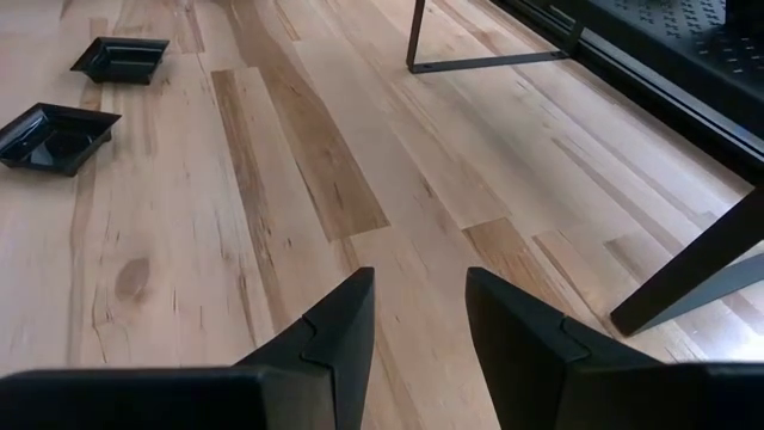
To center the small square plate located at (54, 136) on the gripper's axis, what sideways and vertical motion is required? Left by 10.0 inches and up by 0.6 inches
Moving forward 13 inches along where it's aimed, does the hand stay short of the small square plate located at (54, 136)? Answer yes or no. No
